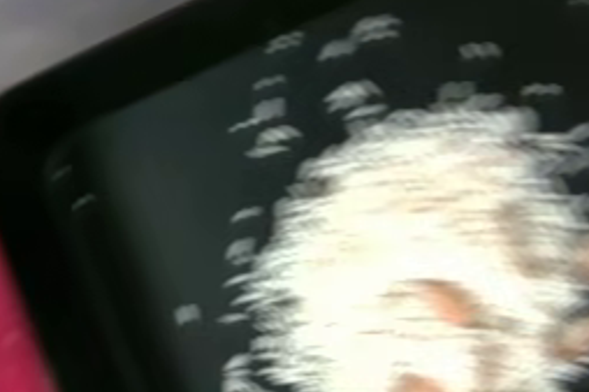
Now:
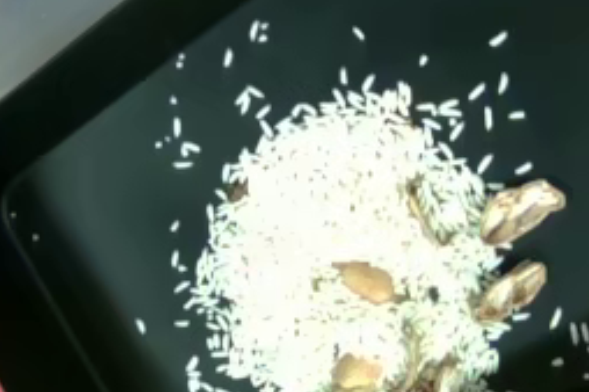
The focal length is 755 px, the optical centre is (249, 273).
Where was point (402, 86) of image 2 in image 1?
[512, 111]
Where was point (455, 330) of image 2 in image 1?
[527, 365]
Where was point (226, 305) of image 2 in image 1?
[284, 305]
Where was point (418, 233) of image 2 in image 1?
[507, 261]
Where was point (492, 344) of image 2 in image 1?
[565, 384]
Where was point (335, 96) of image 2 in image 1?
[437, 108]
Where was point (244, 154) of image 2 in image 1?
[327, 152]
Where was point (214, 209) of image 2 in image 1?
[287, 204]
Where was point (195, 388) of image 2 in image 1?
[231, 389]
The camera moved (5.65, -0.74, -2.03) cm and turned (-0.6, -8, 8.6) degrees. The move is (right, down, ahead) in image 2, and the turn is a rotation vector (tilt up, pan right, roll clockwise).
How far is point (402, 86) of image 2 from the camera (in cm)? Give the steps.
Same point in image 1: (512, 111)
Lens distortion: small
With the camera's turn undone = (512, 111) rotated by (0.6, 8, -8.6) degrees = (607, 45)
Parallax in x = 607 - 402 = 205 px
Pixels from centre = 607 - 249 = 358 px
Depth = (focal length * move right - pixels from centre * move ahead) / parallax = (755 * 5.65 - 358 * (-2.03)) / 205 = (4265.75 - (-726.74)) / 205 = 4992.49 / 205 = 24.4 cm
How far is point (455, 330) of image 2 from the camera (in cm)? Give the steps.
Same point in image 1: (527, 365)
Lens distortion: small
With the camera's turn undone = (527, 365) rotated by (0.6, 8, -8.6) degrees = (664, 309)
Parallax in x = 664 - 455 = 209 px
Pixels from centre = 664 - 249 = 415 px
Depth = (focal length * move right - pixels from centre * move ahead) / parallax = (755 * 5.65 - 415 * (-2.03)) / 209 = (4265.75 - (-842.45)) / 209 = 5108.2 / 209 = 24.4 cm
